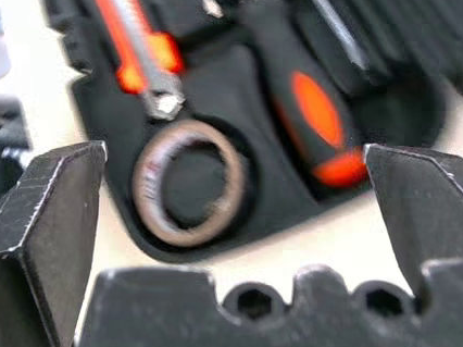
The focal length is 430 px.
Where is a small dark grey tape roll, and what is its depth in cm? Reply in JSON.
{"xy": [183, 135], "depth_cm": 18.5}
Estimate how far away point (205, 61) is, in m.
0.193
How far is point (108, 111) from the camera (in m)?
0.200
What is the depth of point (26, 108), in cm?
24.6
